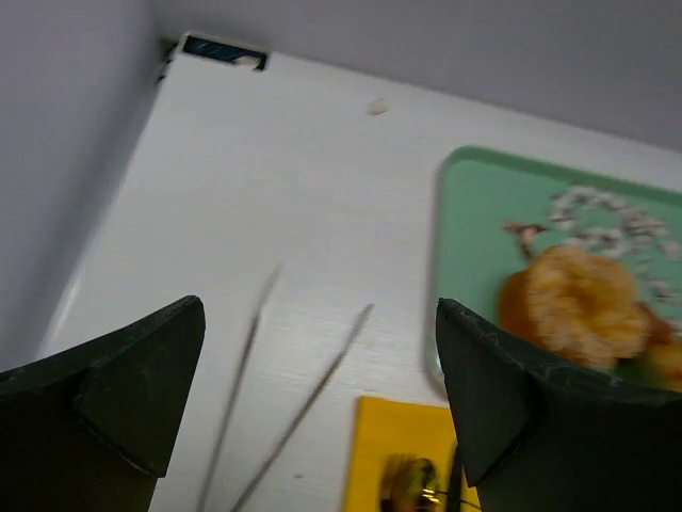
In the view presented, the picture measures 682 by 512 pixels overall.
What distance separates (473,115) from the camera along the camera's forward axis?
21.48 inches

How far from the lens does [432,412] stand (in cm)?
40.5

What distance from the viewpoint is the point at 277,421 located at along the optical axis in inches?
15.39

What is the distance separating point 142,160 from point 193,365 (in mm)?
395

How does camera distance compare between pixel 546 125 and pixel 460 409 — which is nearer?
pixel 460 409

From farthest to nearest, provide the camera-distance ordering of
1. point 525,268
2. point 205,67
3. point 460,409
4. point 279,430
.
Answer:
point 205,67 → point 525,268 → point 279,430 → point 460,409

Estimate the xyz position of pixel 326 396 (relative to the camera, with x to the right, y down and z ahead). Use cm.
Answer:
(-0.6, 13.1, 40.3)

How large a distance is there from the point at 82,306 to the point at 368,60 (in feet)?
1.47

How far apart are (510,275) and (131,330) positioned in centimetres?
43.9

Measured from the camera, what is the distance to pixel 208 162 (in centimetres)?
47.6

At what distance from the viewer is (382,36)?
515 millimetres

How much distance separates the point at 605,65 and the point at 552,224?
0.20 metres

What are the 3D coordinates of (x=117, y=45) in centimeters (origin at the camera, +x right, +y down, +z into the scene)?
(-23.9, -23.8, 45.9)

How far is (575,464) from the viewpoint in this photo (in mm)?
63

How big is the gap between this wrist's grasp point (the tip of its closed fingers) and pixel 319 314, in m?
0.28

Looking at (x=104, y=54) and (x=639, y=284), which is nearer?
(x=104, y=54)

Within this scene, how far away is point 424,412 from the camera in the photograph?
0.40 meters

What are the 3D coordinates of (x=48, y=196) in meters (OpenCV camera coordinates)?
(-0.272, -0.061, 0.396)

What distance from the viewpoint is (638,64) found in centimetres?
48.5

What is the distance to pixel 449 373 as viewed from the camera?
0.13 meters

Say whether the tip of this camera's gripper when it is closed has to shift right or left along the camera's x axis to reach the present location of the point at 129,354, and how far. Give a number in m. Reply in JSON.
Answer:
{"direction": "left", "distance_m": 0.042}

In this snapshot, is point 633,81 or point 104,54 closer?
point 104,54

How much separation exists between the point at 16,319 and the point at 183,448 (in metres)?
0.20

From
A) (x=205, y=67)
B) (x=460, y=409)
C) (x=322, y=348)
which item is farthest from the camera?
(x=205, y=67)

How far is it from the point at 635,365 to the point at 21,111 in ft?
2.04

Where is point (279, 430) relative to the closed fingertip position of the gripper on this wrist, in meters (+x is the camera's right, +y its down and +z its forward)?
(-0.044, 0.142, 0.239)

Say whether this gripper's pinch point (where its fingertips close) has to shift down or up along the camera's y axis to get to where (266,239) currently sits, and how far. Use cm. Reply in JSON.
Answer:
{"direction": "up", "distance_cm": 3.9}
